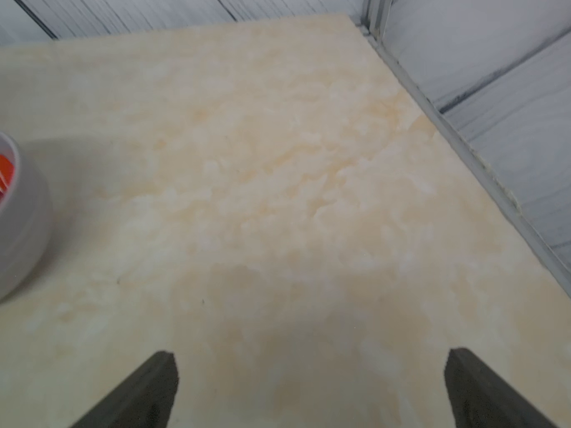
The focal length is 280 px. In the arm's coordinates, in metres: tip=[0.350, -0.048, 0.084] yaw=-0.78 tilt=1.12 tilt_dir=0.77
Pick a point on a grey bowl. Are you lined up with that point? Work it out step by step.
Grey bowl: at (12, 240)
Where the gripper would land if lowered straight down: (304, 380)
Gap right in the picture ≈ -0.152 m
Gap up in the picture ≈ 0.050 m
Picture right, in the arm's axes = (cos(yaw), sin(yaw)) = (cos(-0.78), sin(-0.78)) = (0.711, -0.703)
Picture up, in the arm's axes = (-sin(yaw), cos(yaw)) = (0.703, 0.711)
Move = gap right · picture right + gap up · picture up = -0.152 · (0.711, -0.703) + 0.050 · (0.703, 0.711) = (-0.073, 0.142) m
Target = tip + move = (0.350, -0.048) + (-0.073, 0.142) = (0.277, 0.094) m
Length of the move = √((-0.073)² + 0.142²) = 0.160 m
Lined up (within 0.02 m)? 0.160 ≥ 0.02, so no
